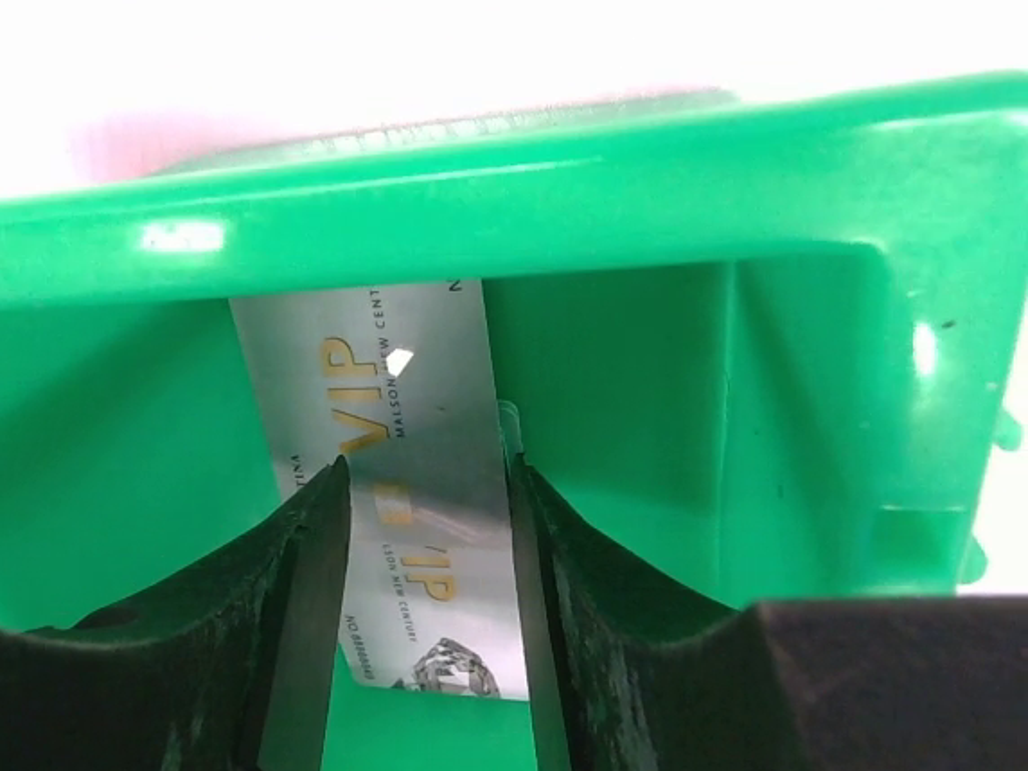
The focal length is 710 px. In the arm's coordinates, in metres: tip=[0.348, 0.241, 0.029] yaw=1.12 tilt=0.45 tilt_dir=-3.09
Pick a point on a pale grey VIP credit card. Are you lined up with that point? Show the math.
Pale grey VIP credit card: at (374, 374)
Spot straight below the gripper: (437, 462)
Error right in the picture ≈ -0.012 m
Error up in the picture ≈ 0.021 m
Picture right, in the arm's axes = (cos(yaw), sin(yaw)) = (cos(1.12), sin(1.12)) = (0.436, 0.900)
Picture up, in the arm's axes = (-sin(yaw), cos(yaw)) = (-0.900, 0.436)
Move = error right · picture right + error up · picture up = -0.012 · (0.436, 0.900) + 0.021 · (-0.900, 0.436) = (-0.024, -0.002) m
Target = tip + move = (0.348, 0.241) + (-0.024, -0.002) = (0.324, 0.239) m
Distance to move = √((-0.024)² + (-0.002)²) = 0.024 m
Lined up (within 0.02 m)? 0.024 ≥ 0.02, so no
